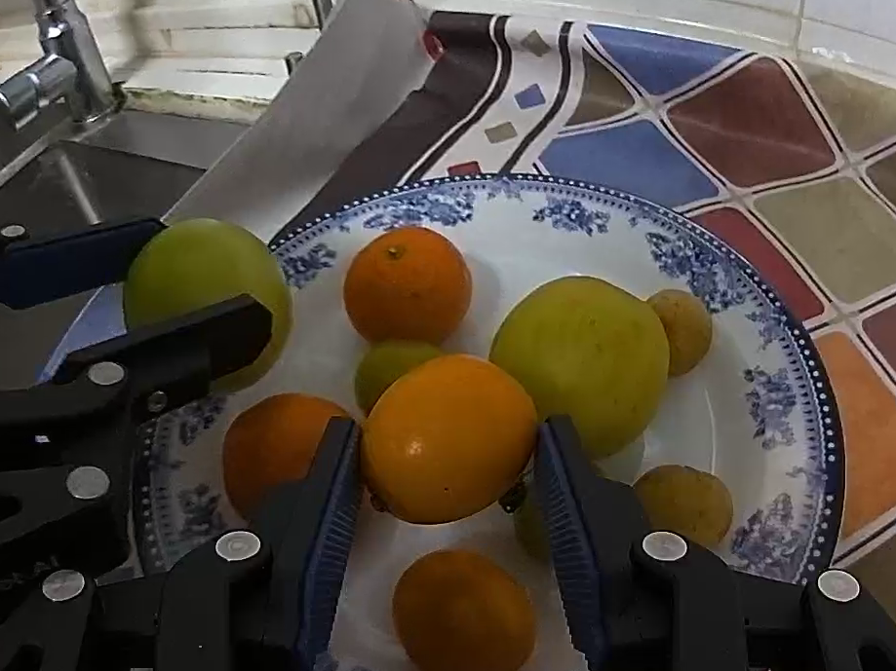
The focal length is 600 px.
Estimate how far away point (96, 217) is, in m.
0.335
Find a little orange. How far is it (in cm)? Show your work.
Location: (448, 437)
Edges: (383, 503), (510, 376)
Size in the image = sqrt((510 - 383)**2 + (503 - 376)**2) = 180 px
True size ~ 3.5 cm
Distance from the camera = focal length * true size / size in the image = 600 * 3.5 / 180 = 11.7 cm
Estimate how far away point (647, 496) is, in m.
0.137
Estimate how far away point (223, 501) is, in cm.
16.2
